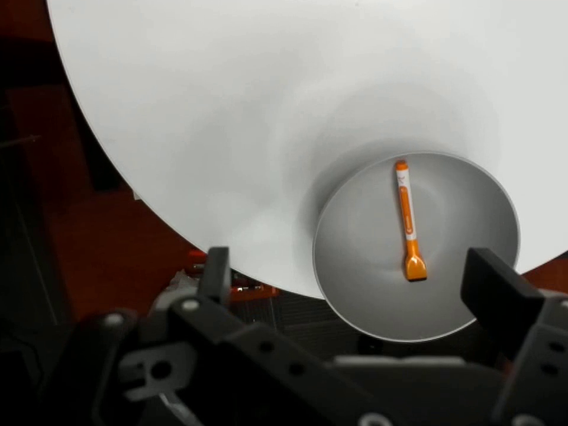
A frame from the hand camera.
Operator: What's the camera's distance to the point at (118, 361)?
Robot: 9.2cm.
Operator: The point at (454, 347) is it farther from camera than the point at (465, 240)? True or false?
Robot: True.
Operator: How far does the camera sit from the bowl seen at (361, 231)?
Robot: 41.5cm.
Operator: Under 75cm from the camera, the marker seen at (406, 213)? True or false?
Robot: True.
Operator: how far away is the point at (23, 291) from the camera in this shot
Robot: 122.7cm.
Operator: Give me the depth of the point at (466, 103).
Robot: 39.9cm.
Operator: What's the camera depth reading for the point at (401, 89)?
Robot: 39.2cm.
